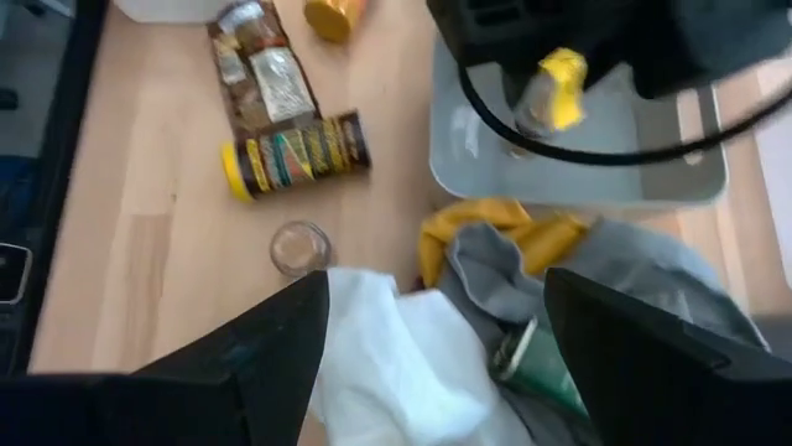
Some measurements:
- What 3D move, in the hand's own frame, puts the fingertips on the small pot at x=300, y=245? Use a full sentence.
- In the end effector's own frame, reaching the small pot at x=300, y=245 takes a move of 0.075 metres left, 0.055 metres down and 0.154 metres forward.
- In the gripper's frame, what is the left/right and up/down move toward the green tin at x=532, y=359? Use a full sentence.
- The gripper is lined up with the green tin at x=532, y=359 once it moves 0.052 metres right and 0.065 metres down.
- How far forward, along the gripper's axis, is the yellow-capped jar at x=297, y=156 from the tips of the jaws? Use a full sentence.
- Counting only the direction the gripper points, the yellow-capped jar at x=297, y=156 is ahead of the jaw tips by 0.202 metres.
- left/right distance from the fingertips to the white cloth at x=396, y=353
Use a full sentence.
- The lateral shift required before the jaws line up with the white cloth at x=396, y=353 is 0.009 metres left.
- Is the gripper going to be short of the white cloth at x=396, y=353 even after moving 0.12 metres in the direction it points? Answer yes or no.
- No
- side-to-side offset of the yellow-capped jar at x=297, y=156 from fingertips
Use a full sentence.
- The TCP must translate sideways to align with the yellow-capped jar at x=297, y=156, by 0.083 metres left.
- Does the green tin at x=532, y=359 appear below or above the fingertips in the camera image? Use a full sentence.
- In the camera image, the green tin at x=532, y=359 is below the fingertips.
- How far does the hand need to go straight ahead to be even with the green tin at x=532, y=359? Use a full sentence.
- Along the gripper's pointing direction, the green tin at x=532, y=359 lies ahead of the fingertips by 0.051 metres.
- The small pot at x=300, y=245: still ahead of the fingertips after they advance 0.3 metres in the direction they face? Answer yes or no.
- No
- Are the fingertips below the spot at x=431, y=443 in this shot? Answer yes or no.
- No.
